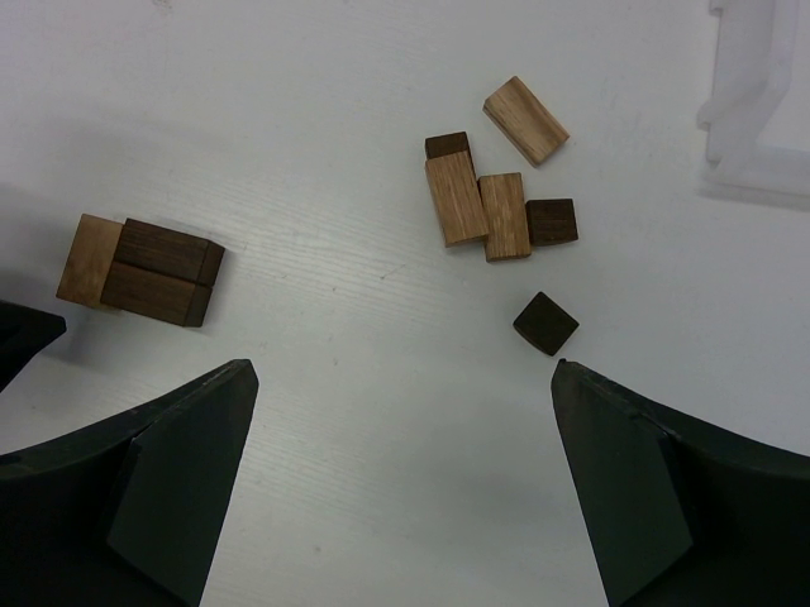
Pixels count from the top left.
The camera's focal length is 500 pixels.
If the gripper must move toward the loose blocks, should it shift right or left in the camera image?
Right.
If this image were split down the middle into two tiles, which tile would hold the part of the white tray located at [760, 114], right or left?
Right.
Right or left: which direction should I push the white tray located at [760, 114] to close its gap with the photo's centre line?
Left.
